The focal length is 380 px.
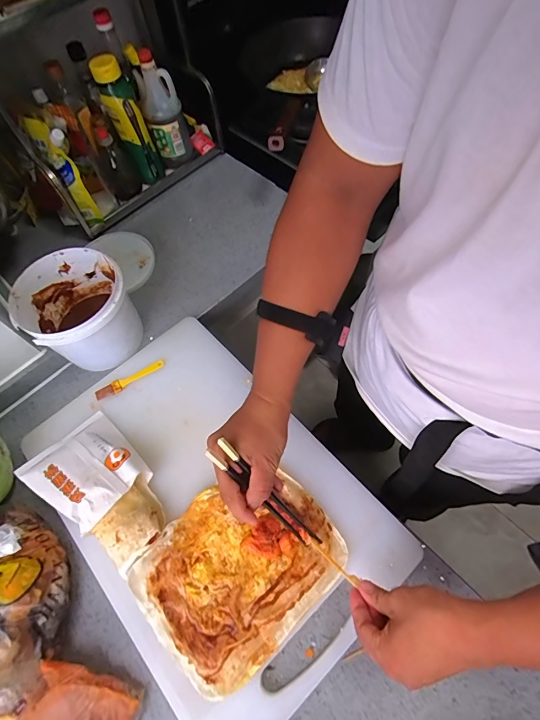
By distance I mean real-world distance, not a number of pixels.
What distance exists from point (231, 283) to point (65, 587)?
0.555 metres

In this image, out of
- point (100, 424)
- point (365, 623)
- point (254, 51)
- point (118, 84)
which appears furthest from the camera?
point (254, 51)

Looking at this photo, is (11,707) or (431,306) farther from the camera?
(11,707)

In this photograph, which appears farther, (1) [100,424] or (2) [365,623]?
(1) [100,424]

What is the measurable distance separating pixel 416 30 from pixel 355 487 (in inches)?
19.78

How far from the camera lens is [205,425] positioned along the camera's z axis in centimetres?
61.0

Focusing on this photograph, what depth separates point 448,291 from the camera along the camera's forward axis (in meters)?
0.297

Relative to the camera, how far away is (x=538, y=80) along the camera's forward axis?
0.624 ft

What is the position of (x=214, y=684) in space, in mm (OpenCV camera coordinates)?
(-67, 389, 454)

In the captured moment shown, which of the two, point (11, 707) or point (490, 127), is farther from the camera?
point (11, 707)

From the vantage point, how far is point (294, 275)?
402 mm

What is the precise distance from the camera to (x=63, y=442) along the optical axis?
1.930 ft

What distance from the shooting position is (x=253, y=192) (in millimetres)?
860

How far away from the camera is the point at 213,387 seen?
0.636 metres

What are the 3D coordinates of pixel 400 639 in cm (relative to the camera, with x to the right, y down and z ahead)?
(12.7, 27.1, 36.7)

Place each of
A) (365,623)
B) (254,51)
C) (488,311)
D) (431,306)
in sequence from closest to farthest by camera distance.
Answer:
1. (488,311)
2. (431,306)
3. (365,623)
4. (254,51)

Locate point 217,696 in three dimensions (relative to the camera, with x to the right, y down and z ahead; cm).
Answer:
(-6.2, 39.8, 44.8)

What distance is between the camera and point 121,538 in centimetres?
51.0

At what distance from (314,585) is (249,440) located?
0.228 meters

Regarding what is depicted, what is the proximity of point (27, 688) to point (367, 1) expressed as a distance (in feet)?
2.368

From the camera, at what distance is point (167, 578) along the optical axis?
507 mm

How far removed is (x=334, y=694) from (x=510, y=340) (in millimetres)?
468

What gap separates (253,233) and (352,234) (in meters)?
0.459
